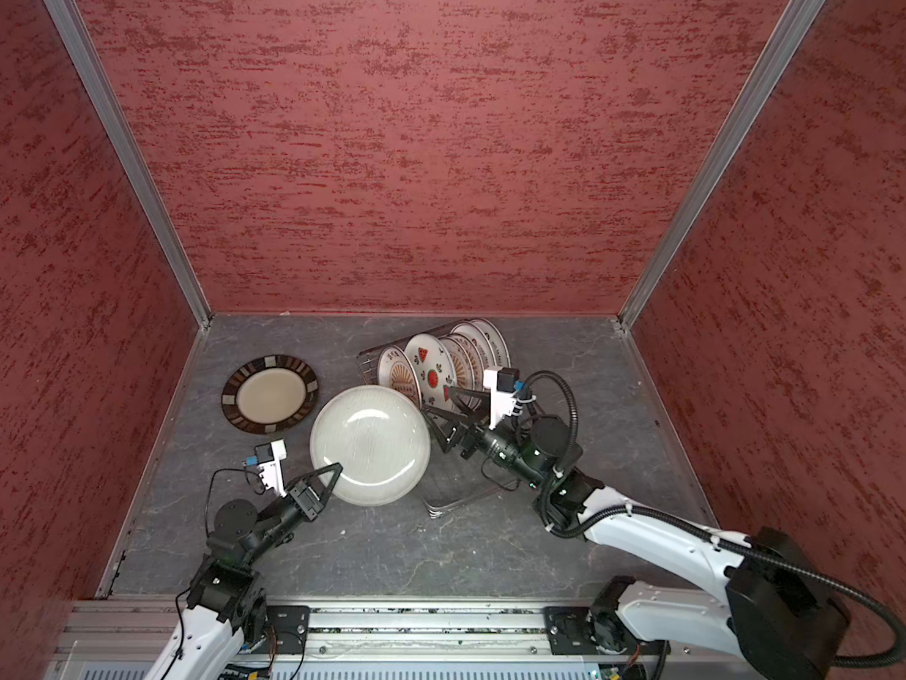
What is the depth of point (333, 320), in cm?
124.3
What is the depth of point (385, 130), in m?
0.88
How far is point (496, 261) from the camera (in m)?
1.14
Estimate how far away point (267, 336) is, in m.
1.20
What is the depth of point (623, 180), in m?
0.98
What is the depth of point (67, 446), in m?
0.76
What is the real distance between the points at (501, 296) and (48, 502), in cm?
107.9
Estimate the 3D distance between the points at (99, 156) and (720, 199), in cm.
126.2
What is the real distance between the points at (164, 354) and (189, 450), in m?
0.27
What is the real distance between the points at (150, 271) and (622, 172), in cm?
108.2
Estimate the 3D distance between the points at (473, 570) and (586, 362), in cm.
62.1
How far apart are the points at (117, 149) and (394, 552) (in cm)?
97.0
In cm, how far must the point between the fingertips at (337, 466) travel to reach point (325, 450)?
3.8
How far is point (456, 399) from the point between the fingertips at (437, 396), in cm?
5.2
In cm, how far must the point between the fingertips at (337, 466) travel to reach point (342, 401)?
11.6
